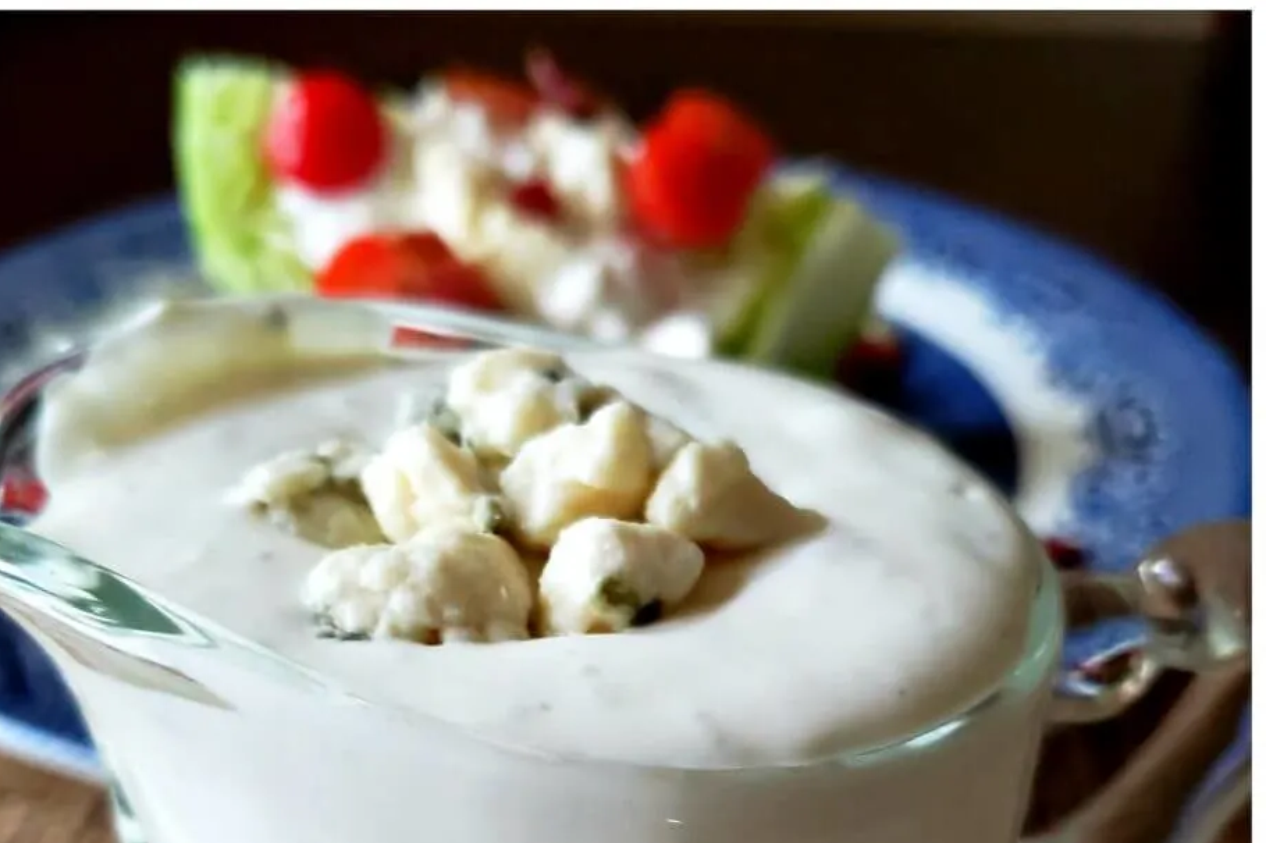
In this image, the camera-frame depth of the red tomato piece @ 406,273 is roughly 17.1in.
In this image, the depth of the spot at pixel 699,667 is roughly 10.0in.
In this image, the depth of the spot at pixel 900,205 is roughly 19.3in.
